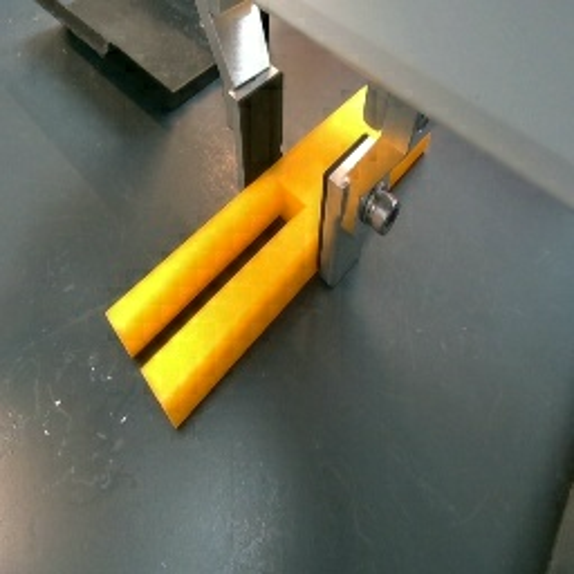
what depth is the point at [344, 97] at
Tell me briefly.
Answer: It's about 19.5 cm away.
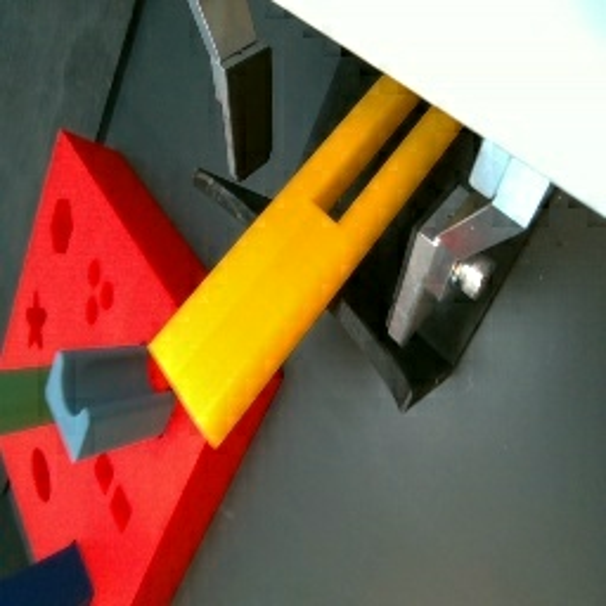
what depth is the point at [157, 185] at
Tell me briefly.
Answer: It's about 30.0 cm away.
